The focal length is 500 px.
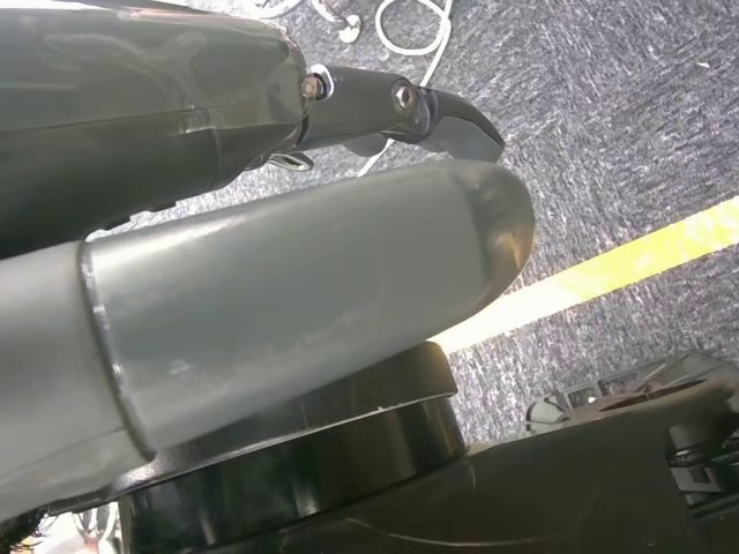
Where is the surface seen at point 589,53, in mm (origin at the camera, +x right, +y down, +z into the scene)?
(271, -276, 616)

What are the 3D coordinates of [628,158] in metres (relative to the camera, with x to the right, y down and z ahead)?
(0.300, -0.137, 0.577)

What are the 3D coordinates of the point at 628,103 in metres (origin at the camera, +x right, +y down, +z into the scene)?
(0.303, -0.203, 0.582)

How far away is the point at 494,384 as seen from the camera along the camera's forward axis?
0.67m

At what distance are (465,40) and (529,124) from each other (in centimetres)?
17.5

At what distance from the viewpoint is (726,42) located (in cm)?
52.9

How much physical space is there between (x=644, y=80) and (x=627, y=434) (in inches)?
21.77

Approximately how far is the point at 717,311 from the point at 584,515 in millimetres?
487

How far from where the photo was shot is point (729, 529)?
0.15 m

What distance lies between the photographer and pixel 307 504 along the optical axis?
118 mm

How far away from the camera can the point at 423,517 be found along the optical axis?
0.12 metres

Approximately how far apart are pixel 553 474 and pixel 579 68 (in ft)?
2.01

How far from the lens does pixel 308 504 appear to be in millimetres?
118

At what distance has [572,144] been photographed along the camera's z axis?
24.42 inches

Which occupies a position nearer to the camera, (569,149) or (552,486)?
(552,486)

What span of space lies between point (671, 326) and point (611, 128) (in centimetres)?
23.9

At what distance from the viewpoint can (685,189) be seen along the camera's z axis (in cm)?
54.0

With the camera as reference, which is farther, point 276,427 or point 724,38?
point 724,38

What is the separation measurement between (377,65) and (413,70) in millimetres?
78

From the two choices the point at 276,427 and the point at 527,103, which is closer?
the point at 276,427

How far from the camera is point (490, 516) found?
125mm
